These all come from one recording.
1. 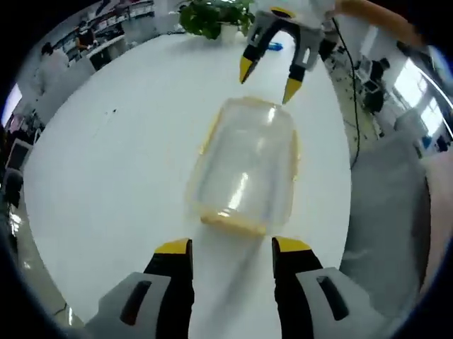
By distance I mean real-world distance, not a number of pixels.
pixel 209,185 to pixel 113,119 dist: 299 mm.
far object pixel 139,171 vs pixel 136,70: Pixel 136,70.
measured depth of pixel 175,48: 494 mm.
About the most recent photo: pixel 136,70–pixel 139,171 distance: 468 mm.
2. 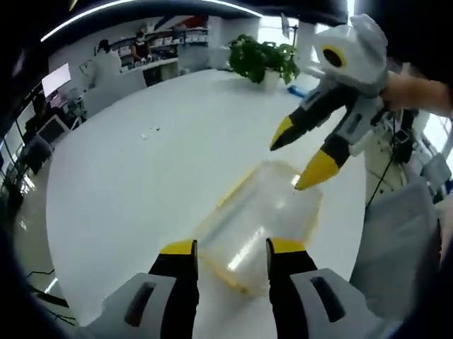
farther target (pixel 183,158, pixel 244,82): Pixel 244,82.
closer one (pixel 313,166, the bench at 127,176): Pixel 313,166.
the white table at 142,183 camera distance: 274 mm.
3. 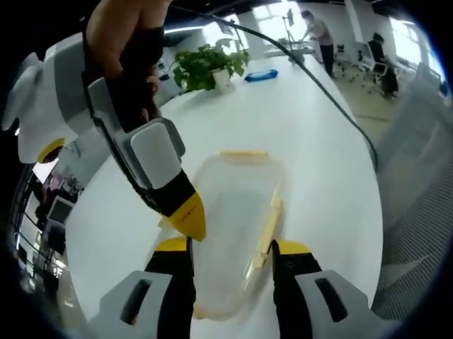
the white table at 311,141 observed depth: 256 mm.
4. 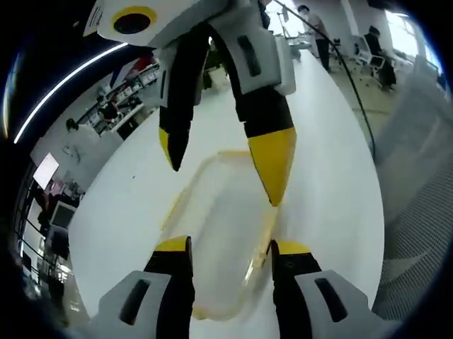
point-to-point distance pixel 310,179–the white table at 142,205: 347 mm.
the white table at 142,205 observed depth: 299 mm.
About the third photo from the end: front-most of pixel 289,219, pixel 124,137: Pixel 289,219.
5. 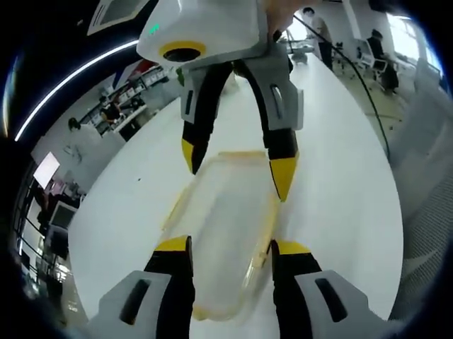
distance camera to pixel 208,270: 157 mm.
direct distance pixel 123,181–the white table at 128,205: 162 mm.
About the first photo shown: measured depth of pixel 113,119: 269 mm.
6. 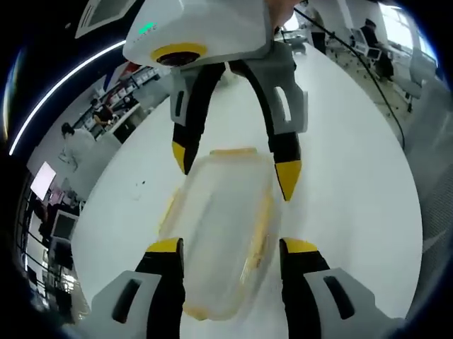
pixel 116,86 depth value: 2970 mm.
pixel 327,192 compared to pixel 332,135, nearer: Pixel 327,192.
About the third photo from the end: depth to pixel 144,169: 410 mm.
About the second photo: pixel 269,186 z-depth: 281 mm.
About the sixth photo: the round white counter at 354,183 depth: 156 mm.
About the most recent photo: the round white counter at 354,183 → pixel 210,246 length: 215 mm.
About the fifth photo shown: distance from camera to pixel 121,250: 226 mm.
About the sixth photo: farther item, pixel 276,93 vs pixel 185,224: Pixel 185,224.
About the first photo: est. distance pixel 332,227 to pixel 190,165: 266 mm.
